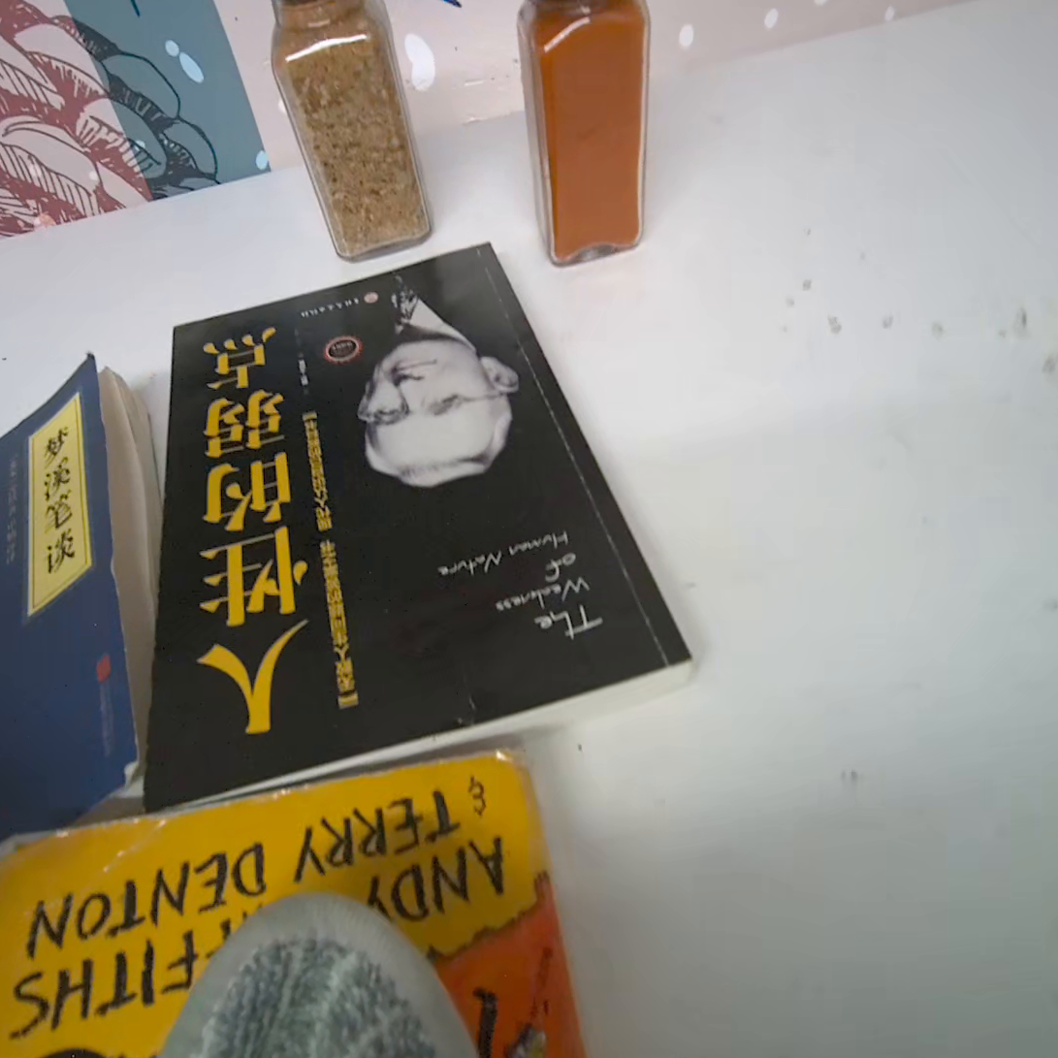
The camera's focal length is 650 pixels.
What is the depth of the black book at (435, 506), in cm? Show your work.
Real size: about 14.8 cm
Opposite edges: (160, 580), (595, 464)
Size in the image = sqrt((595 - 160)^2 + (580 - 464)^2) = 450 px
Distance from the camera = focal length * real size / size in the image = 650 * 14.8 / 450 = 21.4 cm
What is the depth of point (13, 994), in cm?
14.7
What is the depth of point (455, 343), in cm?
26.4
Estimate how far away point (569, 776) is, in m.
0.17
